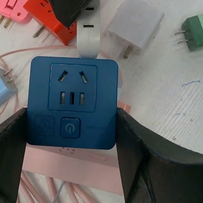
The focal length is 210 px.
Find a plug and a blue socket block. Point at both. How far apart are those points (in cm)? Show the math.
Plug: at (89, 39), depth ~ 14.2 cm
Blue socket block: at (73, 101), depth ~ 13.3 cm
Difference in the image plane ~ 4.2 cm
Depth difference = 14.2 - 13.3 = 0.9 cm
Total distance = sqrt(difference in the image plane**2 + depth difference**2) = sqrt(4.2**2 + 0.9**2) = 4.3 cm
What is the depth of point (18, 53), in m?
0.314
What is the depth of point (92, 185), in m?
0.214
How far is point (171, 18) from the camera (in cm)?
28.8
